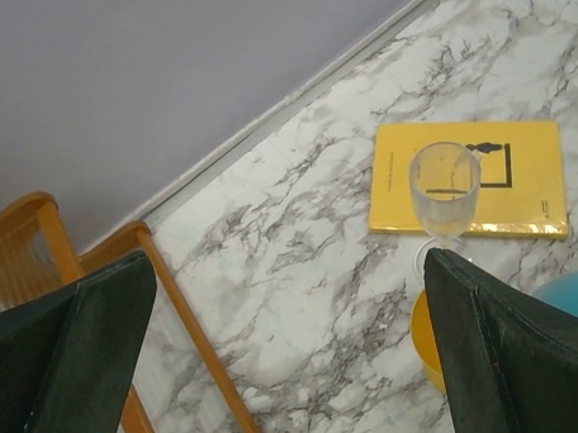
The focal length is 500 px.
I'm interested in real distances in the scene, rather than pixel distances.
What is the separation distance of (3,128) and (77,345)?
1.628 feet

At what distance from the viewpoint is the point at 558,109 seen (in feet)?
1.945

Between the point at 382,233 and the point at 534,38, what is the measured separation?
1.140 feet

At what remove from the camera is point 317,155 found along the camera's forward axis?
66.2 cm

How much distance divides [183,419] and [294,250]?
0.747 ft

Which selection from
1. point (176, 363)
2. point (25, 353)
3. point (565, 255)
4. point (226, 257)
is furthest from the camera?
point (226, 257)

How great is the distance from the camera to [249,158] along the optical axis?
69.2 centimetres

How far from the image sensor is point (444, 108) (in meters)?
0.639

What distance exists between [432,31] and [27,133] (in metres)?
0.543

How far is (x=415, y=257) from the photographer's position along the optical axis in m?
0.566

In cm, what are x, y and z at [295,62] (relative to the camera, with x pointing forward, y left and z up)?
(69.3, -1.0, 21.7)

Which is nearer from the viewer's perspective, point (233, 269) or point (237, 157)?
point (233, 269)

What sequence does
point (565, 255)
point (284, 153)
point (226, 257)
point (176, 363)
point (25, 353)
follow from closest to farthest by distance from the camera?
point (25, 353) < point (565, 255) < point (176, 363) < point (226, 257) < point (284, 153)

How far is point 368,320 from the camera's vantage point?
1.806ft

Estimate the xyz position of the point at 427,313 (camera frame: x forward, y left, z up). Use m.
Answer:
(0.376, -0.106, -0.074)

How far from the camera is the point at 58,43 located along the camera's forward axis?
1.611 feet

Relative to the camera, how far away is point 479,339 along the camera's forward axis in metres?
0.102

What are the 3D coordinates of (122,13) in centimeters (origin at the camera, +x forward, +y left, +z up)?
(50.6, 17.0, 20.8)

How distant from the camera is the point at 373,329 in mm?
545

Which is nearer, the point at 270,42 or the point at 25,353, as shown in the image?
the point at 25,353

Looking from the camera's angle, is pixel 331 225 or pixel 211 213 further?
pixel 211 213

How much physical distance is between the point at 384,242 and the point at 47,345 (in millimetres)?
516

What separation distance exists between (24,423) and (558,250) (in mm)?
553
